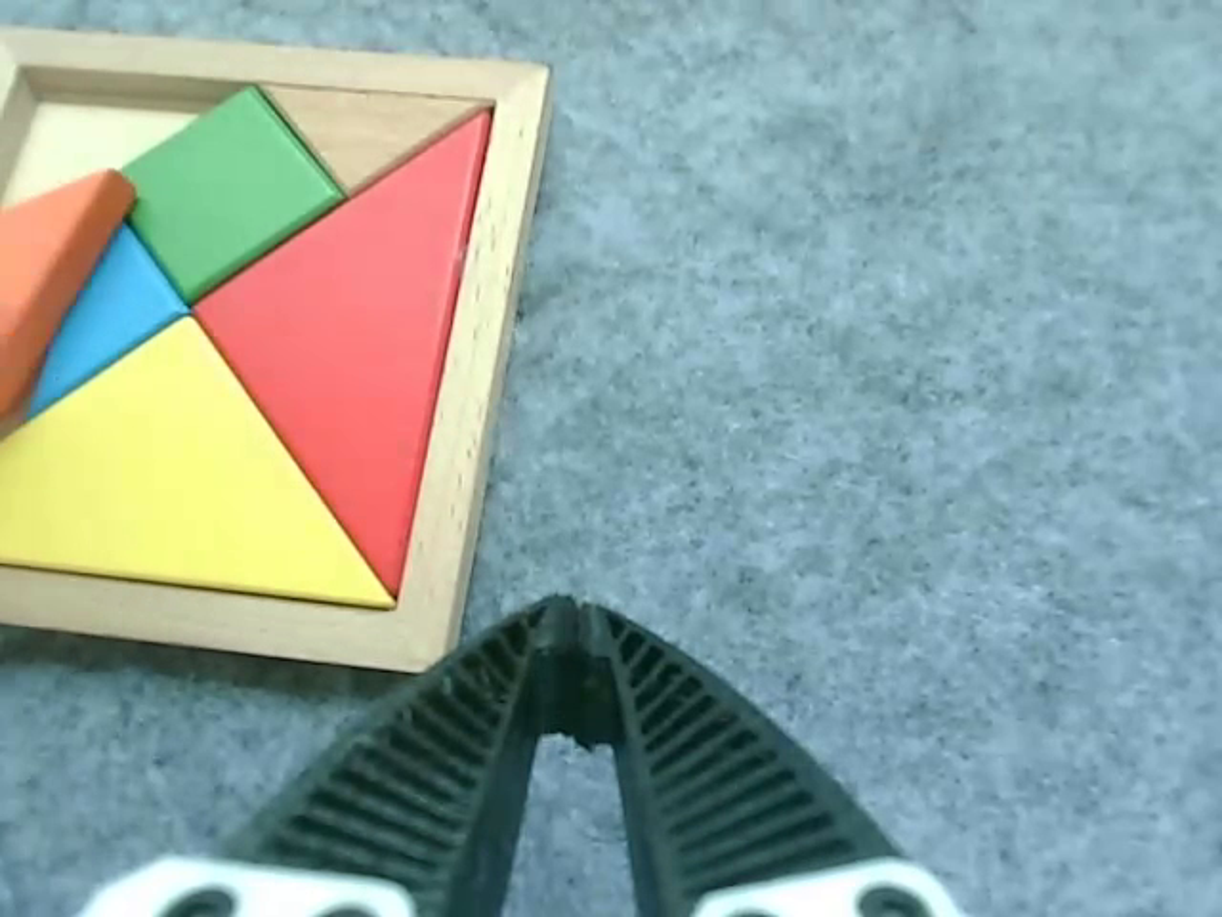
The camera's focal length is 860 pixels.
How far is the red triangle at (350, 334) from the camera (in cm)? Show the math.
True size ≈ 4.6 cm
Edge pixels: (198, 305), (443, 353)
Apparent size = √((443 - 198)² + (353 - 305)²) = 250 px
Distance = focal length · true size / apparent size = 860 · 4.6 / 250 = 15.8 cm
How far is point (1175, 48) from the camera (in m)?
0.18
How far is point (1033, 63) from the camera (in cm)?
17.9
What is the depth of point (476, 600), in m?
0.15
